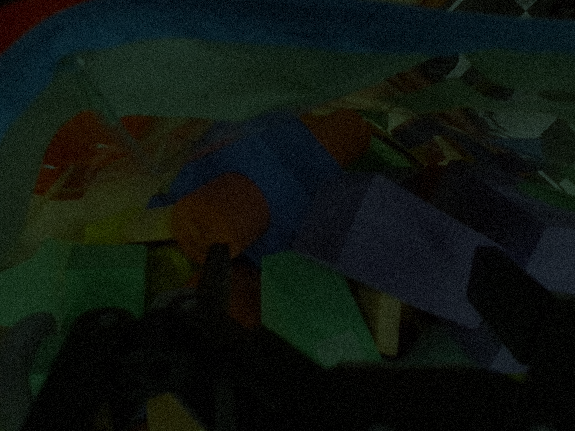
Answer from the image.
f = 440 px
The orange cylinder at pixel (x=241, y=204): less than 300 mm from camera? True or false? True
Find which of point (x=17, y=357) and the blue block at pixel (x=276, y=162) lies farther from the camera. That's the blue block at pixel (x=276, y=162).
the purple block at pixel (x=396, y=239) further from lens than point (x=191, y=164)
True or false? False
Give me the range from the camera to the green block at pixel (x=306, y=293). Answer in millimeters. The depth is 190 mm.
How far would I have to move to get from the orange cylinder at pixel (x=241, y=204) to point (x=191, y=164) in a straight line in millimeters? Roughly 43 mm in a straight line.
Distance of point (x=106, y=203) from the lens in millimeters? Roughly 380 mm.
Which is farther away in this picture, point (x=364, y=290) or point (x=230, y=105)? It's point (x=364, y=290).
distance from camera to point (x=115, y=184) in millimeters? It's about 380 mm away.
